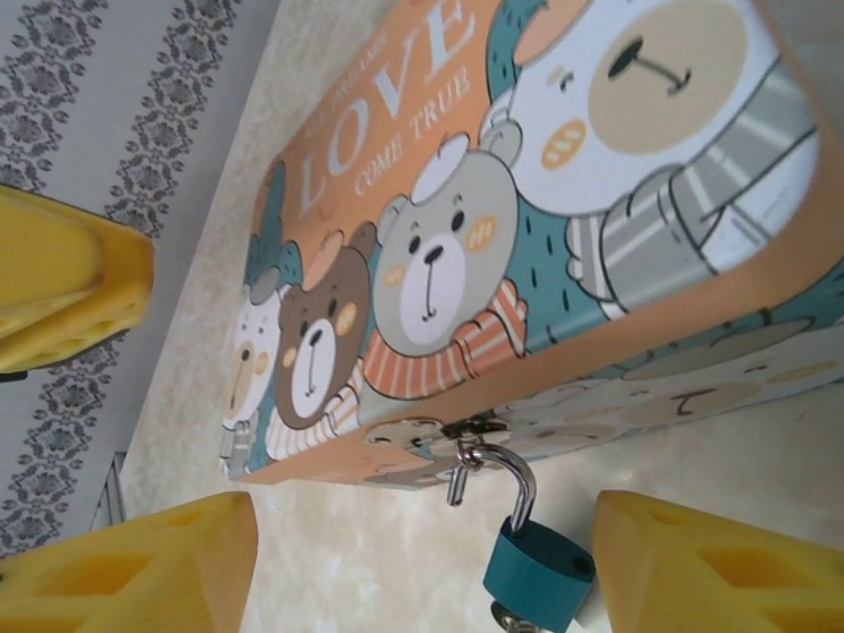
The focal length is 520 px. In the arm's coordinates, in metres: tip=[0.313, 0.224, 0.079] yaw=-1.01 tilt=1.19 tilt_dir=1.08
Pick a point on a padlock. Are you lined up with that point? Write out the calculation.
Padlock: at (540, 571)
Spot straight below the gripper: (425, 518)
Offset right in the image ≈ -0.011 m (measured in the arm's xy plane; from this camera angle, the point appears right of the landing spot)
Offset up in the image ≈ -0.007 m
Image right, in the arm's axes = (cos(yaw), sin(yaw)) = (cos(-1.01), sin(-1.01)) = (0.532, -0.847)
Image up, in the arm's axes = (-sin(yaw), cos(yaw)) = (0.847, 0.532)
Move = offset right × image right + offset up × image up = -0.011 × (0.532, -0.847) + (-0.007) × (0.847, 0.532) = (-0.012, 0.006) m
Goal = tip + move = (0.313, 0.224) + (-0.012, 0.006) = (0.301, 0.230) m
Length of the move = √((-0.012)² + 0.006²) = 0.013 m
Lined up (within 0.02 m)? 0.013 < 0.02, so yes
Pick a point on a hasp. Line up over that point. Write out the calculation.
Hasp: at (483, 429)
Spot straight below the gripper: (425, 518)
Offset right in the image ≈ -0.003 m
Offset up in the image ≈ 0.021 m
Image right, in the arm's axes = (cos(yaw), sin(yaw)) = (cos(-1.01), sin(-1.01)) = (0.532, -0.847)
Image up, in the arm's axes = (-sin(yaw), cos(yaw)) = (0.847, 0.532)
Move = offset right × image right + offset up × image up = -0.003 × (0.532, -0.847) + 0.021 × (0.847, 0.532) = (0.016, 0.014) m
Goal = tip + move = (0.313, 0.224) + (0.016, 0.014) = (0.329, 0.238) m
Length of the move = √(0.016² + 0.014²) = 0.021 m
Already lined up (within 0.02 m)? 0.021 ≥ 0.02, so no
